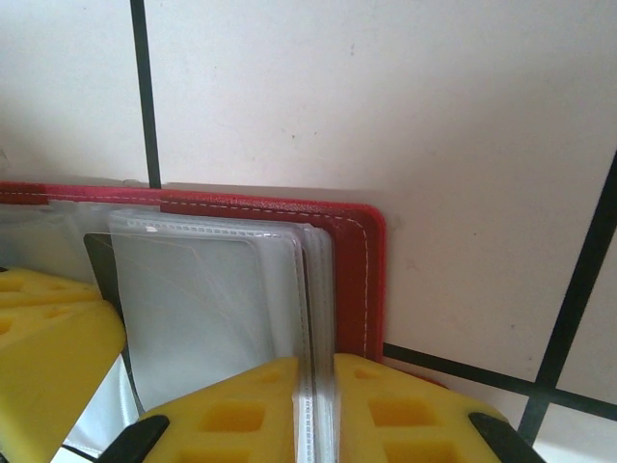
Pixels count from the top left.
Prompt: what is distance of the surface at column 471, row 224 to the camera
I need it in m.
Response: 0.075 meters

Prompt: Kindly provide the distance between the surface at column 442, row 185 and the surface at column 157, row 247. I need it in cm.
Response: 7.0 centimeters

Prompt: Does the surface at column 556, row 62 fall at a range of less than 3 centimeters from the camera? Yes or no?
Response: No

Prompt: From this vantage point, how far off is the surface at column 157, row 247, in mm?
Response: 98 millimeters

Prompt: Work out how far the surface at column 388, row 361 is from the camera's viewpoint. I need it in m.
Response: 0.093 meters

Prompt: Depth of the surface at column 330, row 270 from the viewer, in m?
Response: 0.085 meters

